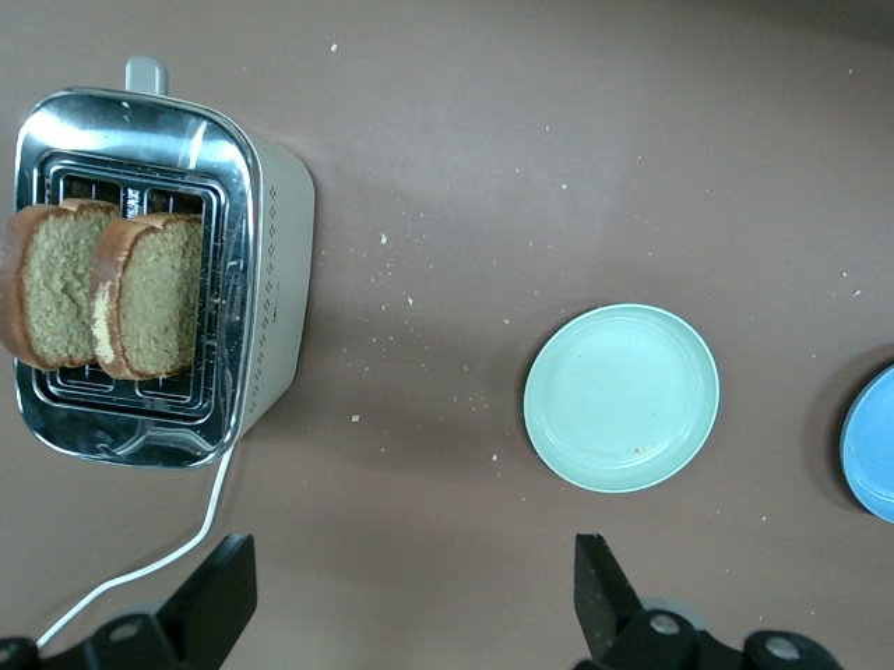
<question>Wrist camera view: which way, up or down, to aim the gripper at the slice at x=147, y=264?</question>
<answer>up</answer>
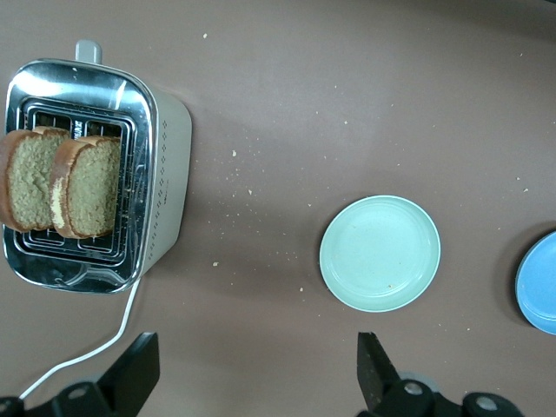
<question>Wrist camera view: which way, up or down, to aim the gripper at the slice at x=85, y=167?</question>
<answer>up</answer>
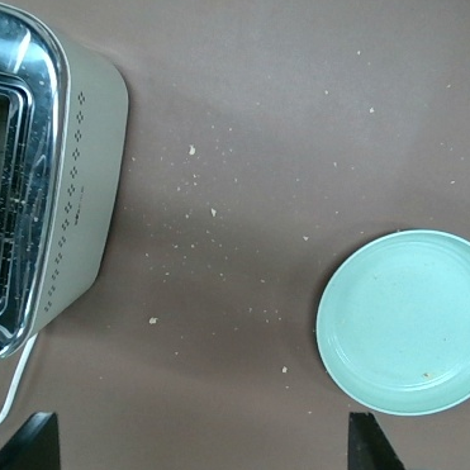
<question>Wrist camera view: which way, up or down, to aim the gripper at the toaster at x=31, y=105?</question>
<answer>up</answer>
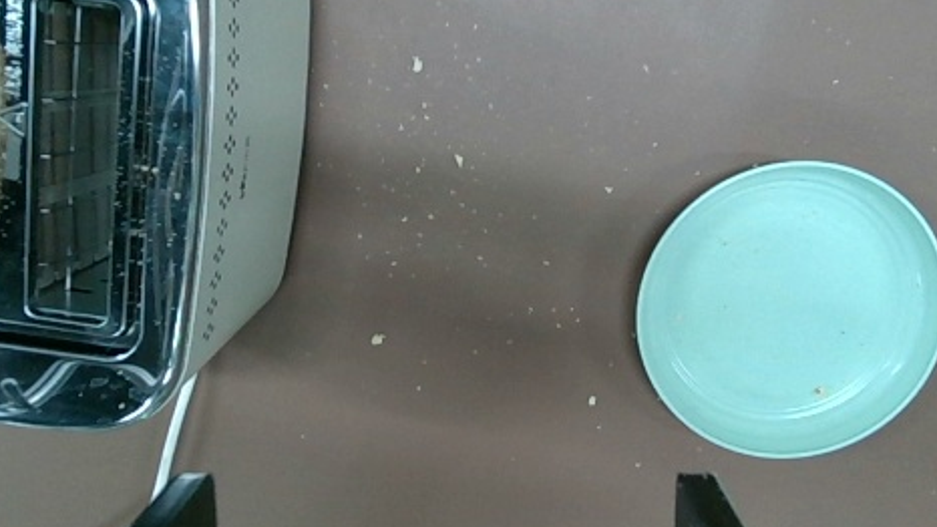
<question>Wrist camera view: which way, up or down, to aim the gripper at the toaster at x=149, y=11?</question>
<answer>up</answer>
